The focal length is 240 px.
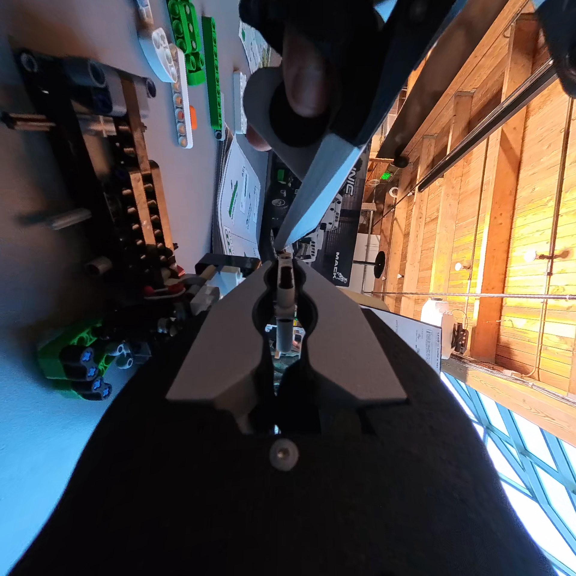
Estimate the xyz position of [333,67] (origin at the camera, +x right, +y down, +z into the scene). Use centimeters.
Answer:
(1.7, -8.1, 8.9)

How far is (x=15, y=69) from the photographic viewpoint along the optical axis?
79 millimetres

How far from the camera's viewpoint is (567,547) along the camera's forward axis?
364.5 cm

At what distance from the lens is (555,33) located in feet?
0.347

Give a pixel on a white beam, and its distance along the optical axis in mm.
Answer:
(182, 103), 162 mm

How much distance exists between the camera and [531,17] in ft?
10.285

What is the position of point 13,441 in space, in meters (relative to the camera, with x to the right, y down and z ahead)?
(-0.104, 0.058, 0.092)

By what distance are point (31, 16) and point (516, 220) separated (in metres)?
4.446

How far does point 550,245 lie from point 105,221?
12.956ft

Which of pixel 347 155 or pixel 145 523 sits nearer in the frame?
pixel 145 523

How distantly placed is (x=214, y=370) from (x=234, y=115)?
297 millimetres

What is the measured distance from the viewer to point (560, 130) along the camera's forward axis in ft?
8.875

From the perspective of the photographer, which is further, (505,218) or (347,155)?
(505,218)

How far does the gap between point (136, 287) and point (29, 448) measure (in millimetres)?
77

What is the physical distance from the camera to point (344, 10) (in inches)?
3.06

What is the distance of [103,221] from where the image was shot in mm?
112

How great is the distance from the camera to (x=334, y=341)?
0.081 m

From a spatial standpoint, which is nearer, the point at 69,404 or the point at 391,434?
the point at 391,434
